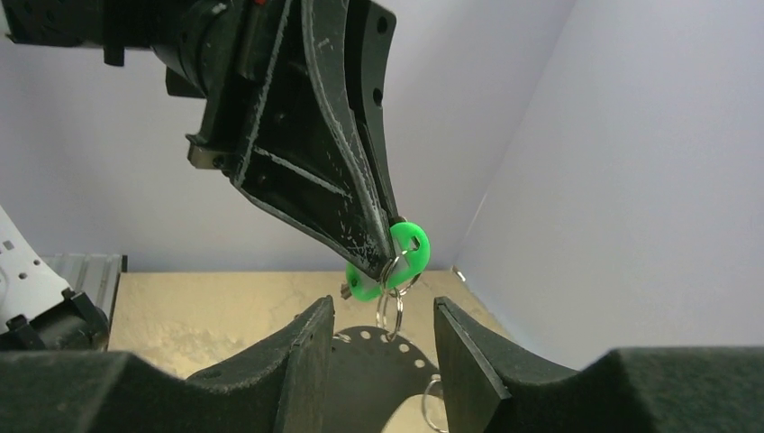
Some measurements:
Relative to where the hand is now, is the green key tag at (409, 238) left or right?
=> Right, I think.
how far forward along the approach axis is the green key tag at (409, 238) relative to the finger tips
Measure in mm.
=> It's 21 millimeters.
